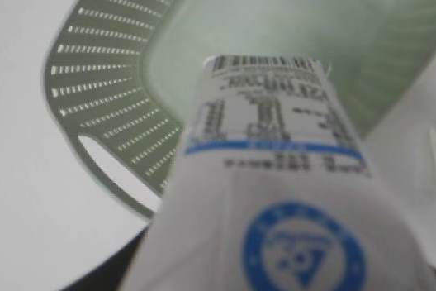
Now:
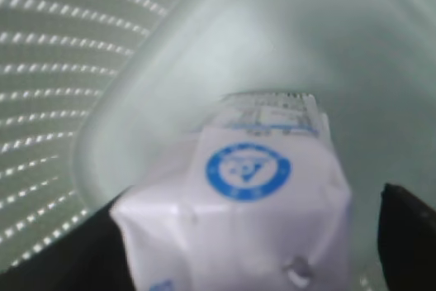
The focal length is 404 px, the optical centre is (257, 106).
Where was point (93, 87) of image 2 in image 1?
[150, 24]
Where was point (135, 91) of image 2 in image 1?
[172, 28]
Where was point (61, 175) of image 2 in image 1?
[133, 78]
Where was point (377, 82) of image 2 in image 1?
[310, 11]
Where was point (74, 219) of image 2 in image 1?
[143, 101]
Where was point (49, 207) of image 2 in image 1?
[129, 91]
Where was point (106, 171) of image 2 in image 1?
[157, 78]
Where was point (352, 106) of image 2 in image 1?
[297, 26]
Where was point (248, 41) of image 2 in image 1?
out of view
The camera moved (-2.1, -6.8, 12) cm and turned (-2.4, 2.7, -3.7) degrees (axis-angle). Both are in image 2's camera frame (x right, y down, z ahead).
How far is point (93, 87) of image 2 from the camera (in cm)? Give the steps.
Match in image 1: (150, 24)
Lens distortion: small
Without the rotation = (150, 24) rotated by (2.4, -2.7, 3.7) degrees = (134, -3)
Shift in y = -3 - 87 = -90 px
Pixels from centre = -3 - 106 = -109 px
Depth = (focal length * move down - pixels from centre * move ahead) / shift = (404 * (-6.8) - (-109) * 12) / (-90) = (-2747.2 - (-1308)) / (-90) = -1439.2 / (-90) = 16.0 cm
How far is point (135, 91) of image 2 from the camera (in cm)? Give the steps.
Match in image 1: (172, 28)
Lens distortion: small
Without the rotation = (172, 28) rotated by (2.4, -2.7, 3.7) degrees = (157, 3)
Shift in y = 3 - 91 = -88 px
Pixels from centre = 3 - 106 = -103 px
Depth = (focal length * move down - pixels from centre * move ahead) / shift = (404 * (-6.8) - (-103) * 12) / (-88) = (-2747.2 - (-1236)) / (-88) = -1511.2 / (-88) = 17.2 cm
